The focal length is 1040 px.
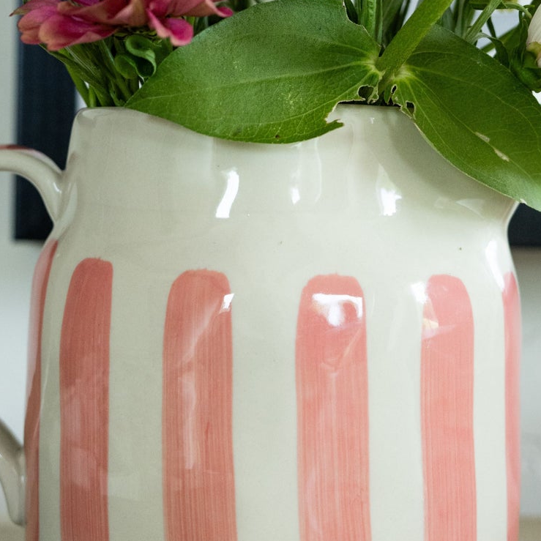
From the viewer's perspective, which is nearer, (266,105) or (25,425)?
(266,105)

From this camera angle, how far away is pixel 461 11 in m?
0.38

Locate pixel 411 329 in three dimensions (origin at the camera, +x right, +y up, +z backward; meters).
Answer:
(0.05, -0.02, -0.34)

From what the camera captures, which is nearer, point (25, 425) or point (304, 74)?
point (304, 74)

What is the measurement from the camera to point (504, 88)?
13.3 inches

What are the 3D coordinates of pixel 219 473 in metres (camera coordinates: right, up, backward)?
(-0.02, -0.06, -0.33)

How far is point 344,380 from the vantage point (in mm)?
330

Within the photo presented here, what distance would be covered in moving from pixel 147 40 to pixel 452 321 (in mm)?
134

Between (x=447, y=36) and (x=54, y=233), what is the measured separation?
16 centimetres

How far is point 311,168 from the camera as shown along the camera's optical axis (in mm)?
329

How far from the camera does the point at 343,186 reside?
33cm

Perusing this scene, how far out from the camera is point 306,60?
0.32m

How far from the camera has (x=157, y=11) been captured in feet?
0.98

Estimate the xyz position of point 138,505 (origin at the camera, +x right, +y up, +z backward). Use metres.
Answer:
(-0.04, -0.08, -0.34)

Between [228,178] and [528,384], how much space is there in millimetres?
326

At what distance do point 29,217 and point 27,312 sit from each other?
7cm

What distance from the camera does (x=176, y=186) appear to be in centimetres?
33

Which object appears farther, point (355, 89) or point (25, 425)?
point (25, 425)

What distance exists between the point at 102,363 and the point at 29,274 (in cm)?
25

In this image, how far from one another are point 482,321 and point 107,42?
16cm

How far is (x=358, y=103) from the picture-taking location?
0.34 m
